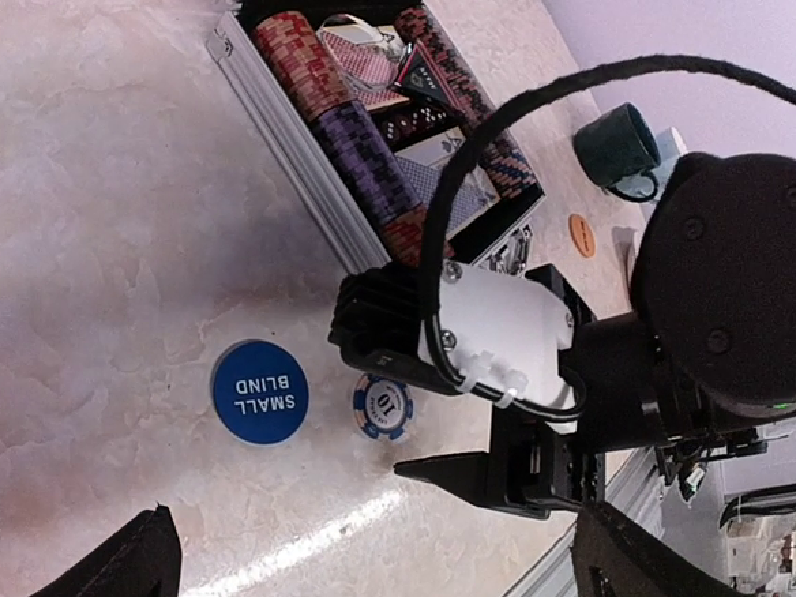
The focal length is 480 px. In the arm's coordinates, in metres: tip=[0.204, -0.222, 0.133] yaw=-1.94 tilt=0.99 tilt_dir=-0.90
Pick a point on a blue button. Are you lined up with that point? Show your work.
Blue button: at (259, 382)
Spot straight below the gripper: (196, 499)
Offset right in the image ≈ 0.028 m
Offset up in the image ≈ 0.056 m
Image right, in the arm's axes = (cos(yaw), sin(yaw)) = (cos(-1.94), sin(-1.94)) = (-0.361, -0.933)
Image up, in the arm's axes = (-sin(yaw), cos(yaw)) = (0.933, -0.361)
Move = offset right × image right + offset up × image up = 0.028 × (-0.361, -0.933) + 0.056 × (0.933, -0.361) = (0.042, -0.046) m
New position = tip + move = (0.204, -0.222) + (0.042, -0.046) = (0.246, -0.268) m
Length of the move = √(0.042² + (-0.046)²) = 0.062 m
Lined up (within 0.02 m)? 0.062 ≥ 0.02, so no
